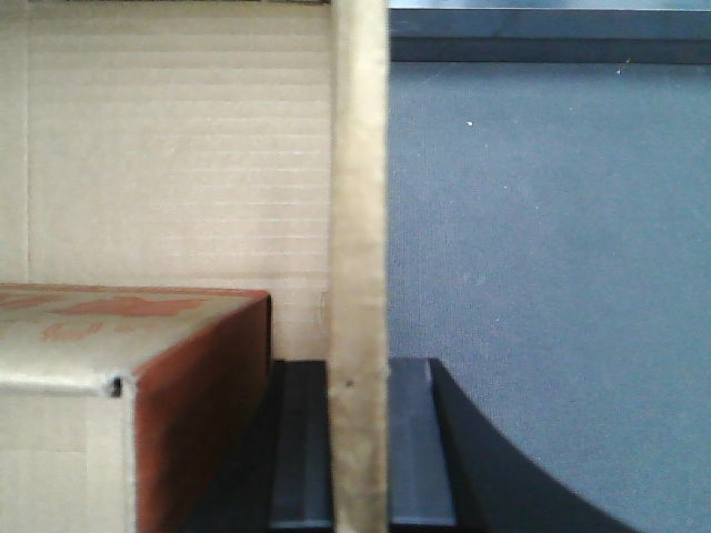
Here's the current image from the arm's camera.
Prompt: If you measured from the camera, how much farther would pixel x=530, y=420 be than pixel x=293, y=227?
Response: 21.6 centimeters

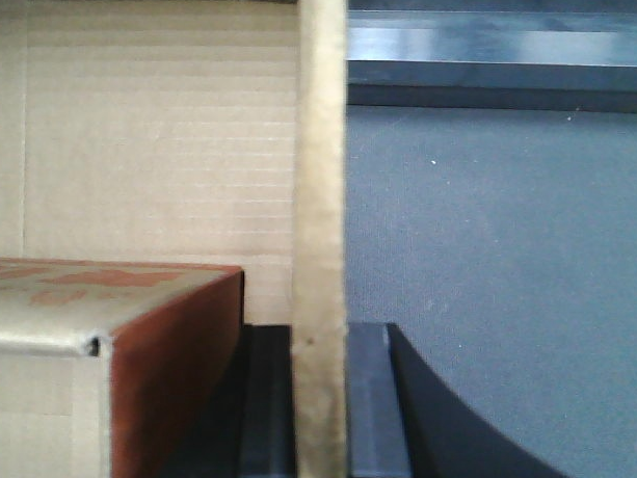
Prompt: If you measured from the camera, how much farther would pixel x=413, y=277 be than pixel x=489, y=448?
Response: 46.3 centimeters

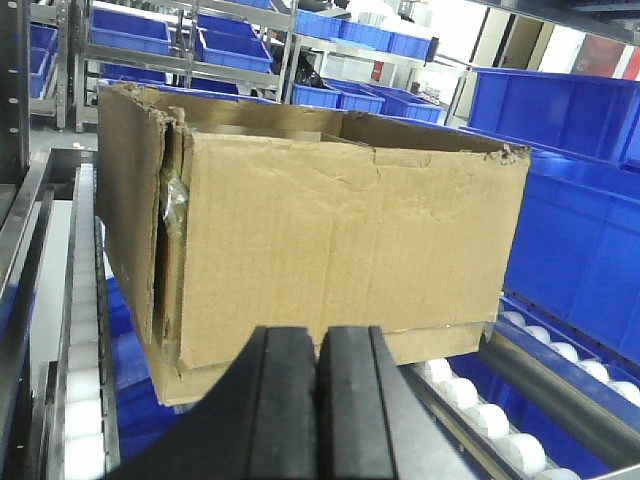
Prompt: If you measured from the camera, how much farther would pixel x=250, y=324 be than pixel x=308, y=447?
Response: 26.7 centimeters

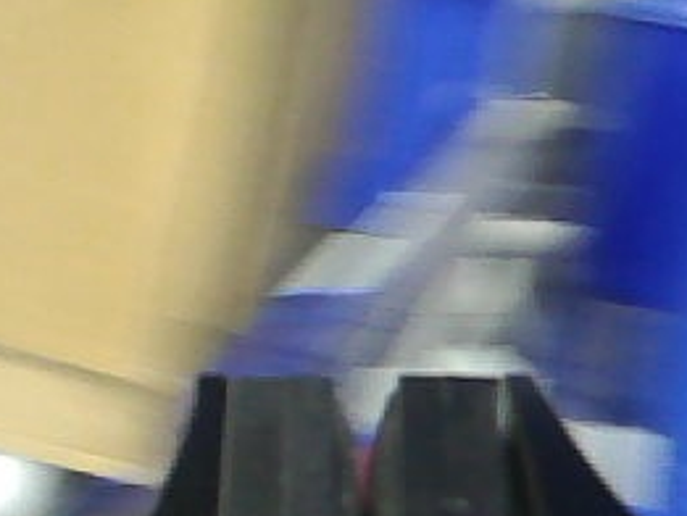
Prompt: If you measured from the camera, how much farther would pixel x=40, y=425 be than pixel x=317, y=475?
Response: 33.1 centimeters

